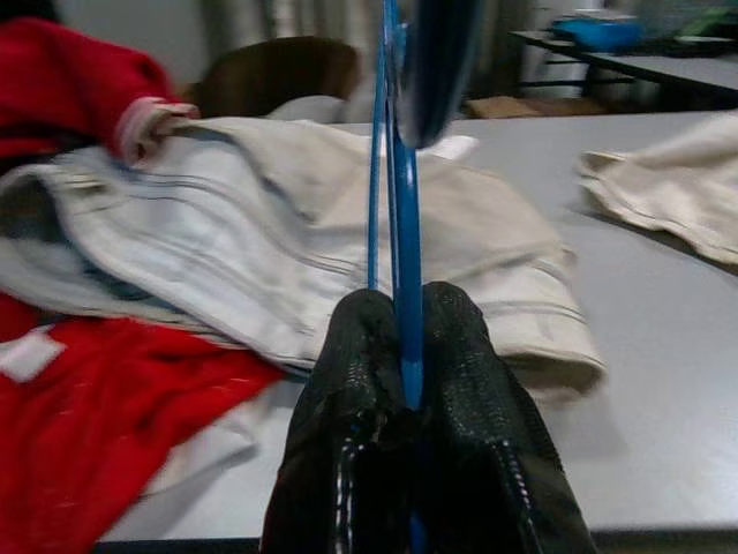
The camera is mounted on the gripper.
Camera distance of the point at (644, 231)? In centimeters, please. A rough figure will do. Spell it out.
Answer:
Thirty-six centimetres.
Camera distance of the point at (661, 147)? In centimeters, please. A rough figure will do. Spell it out.
Answer:
Forty-three centimetres.
Camera distance of the point at (39, 312)? In centimeters, please. A rough figure will do. Spell it out.
Answer:
Twenty-three centimetres.
